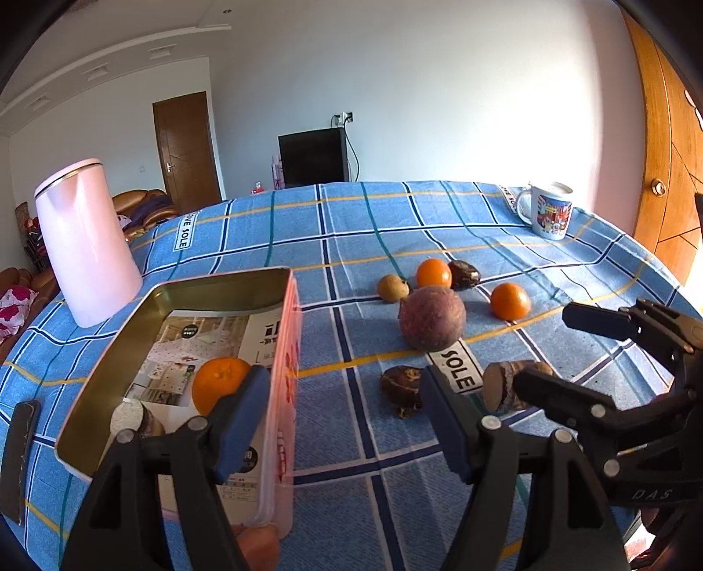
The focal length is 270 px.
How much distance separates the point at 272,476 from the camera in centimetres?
9.1

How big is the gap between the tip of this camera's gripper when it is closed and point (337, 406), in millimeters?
45

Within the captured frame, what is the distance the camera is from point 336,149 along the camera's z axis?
146.6 centimetres

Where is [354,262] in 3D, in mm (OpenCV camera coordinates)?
(13, -45, 321)

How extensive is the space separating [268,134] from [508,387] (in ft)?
9.44

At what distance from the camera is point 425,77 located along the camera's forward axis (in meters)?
0.99

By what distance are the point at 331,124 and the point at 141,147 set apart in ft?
10.50

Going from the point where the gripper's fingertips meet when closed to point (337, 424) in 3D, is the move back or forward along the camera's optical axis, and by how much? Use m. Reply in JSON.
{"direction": "forward", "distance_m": 0.019}

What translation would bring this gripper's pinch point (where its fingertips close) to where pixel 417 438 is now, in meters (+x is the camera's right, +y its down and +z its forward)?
(0.043, 0.045, 0.007)

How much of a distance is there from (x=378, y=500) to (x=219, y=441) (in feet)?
0.30

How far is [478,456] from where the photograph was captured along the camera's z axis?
2.40 inches

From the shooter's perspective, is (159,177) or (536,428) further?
(159,177)

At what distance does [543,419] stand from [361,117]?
179.0 centimetres

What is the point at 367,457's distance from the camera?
0.427 feet

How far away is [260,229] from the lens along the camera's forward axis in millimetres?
388

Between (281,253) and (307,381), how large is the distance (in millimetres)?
219

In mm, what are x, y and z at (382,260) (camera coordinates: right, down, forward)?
(47, -48, 320)

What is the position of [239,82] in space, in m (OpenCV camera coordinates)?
(-1.244, -2.604, 2.231)

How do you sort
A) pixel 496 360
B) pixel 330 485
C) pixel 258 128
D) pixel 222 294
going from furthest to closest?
pixel 258 128, pixel 222 294, pixel 496 360, pixel 330 485

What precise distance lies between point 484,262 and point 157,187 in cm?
435.4

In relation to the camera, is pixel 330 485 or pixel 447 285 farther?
pixel 447 285

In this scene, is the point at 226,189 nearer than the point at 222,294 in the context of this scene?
No

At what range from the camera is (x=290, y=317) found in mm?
185

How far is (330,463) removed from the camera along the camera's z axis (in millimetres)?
129

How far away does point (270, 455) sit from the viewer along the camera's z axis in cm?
9.7

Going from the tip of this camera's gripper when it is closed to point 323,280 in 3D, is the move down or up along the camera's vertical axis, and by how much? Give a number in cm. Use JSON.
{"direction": "up", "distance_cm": 5.6}

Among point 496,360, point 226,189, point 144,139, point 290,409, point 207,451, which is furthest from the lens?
point 226,189
